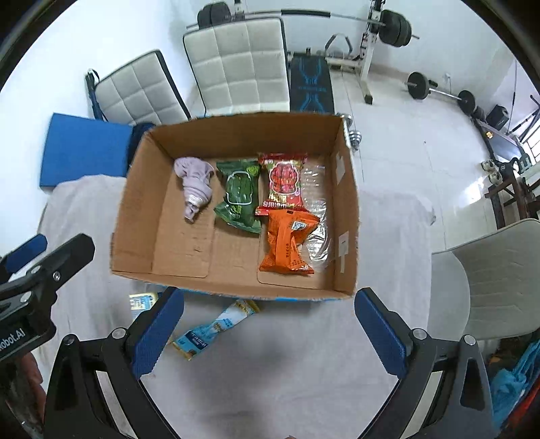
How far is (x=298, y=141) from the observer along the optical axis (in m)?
0.31

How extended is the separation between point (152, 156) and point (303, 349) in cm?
40.0

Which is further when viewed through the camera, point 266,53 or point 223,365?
point 266,53

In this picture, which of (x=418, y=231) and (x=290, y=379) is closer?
(x=290, y=379)

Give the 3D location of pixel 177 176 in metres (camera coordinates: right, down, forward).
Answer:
(-0.180, -0.095, 0.367)

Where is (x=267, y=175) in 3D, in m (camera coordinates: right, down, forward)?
(-0.005, -0.080, 0.329)

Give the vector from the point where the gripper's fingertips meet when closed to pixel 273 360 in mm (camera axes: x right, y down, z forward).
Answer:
(3, 151, 115)

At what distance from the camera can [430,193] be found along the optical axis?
104.8cm

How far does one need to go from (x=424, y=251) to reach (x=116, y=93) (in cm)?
116.1

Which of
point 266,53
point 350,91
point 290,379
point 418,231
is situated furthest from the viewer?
point 350,91

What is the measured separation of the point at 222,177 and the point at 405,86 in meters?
2.20

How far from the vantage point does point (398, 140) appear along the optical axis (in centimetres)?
119.1

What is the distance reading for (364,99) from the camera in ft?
4.37

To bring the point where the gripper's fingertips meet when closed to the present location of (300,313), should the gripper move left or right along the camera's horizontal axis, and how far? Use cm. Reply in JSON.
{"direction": "right", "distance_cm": 4.0}

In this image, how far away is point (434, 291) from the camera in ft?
1.64

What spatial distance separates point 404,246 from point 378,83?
6.298ft

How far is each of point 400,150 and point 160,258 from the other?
148.5 centimetres

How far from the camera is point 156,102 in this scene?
27.32 inches

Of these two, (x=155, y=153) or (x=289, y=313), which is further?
(x=155, y=153)

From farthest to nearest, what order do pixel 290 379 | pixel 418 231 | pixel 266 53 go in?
pixel 266 53 → pixel 418 231 → pixel 290 379

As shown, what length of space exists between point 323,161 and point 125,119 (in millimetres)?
951

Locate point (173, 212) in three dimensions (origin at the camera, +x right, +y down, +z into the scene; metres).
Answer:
(-0.173, -0.022, 0.344)

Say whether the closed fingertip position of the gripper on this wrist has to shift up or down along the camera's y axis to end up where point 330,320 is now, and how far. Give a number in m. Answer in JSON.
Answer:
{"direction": "down", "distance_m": 0.094}

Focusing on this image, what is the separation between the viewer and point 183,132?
29.5 cm

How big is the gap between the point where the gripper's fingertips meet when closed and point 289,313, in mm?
162

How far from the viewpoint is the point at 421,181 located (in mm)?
1080

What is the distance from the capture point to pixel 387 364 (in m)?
0.06
